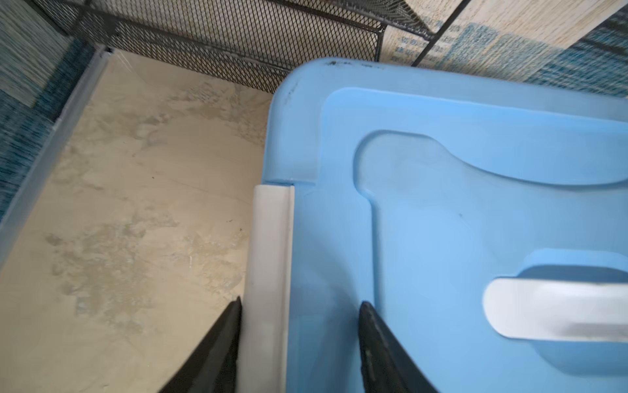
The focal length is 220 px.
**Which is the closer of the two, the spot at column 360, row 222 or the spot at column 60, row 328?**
The spot at column 360, row 222.

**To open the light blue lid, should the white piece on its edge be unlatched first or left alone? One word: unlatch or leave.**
Unlatch

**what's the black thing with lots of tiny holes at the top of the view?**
a black mesh basket or organizer

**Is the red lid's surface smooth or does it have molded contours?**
The lid is light blue, not red, and it has molded contours.

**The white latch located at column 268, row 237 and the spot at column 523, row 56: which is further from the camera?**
The spot at column 523, row 56.

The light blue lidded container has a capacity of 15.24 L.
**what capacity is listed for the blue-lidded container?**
15.24 L

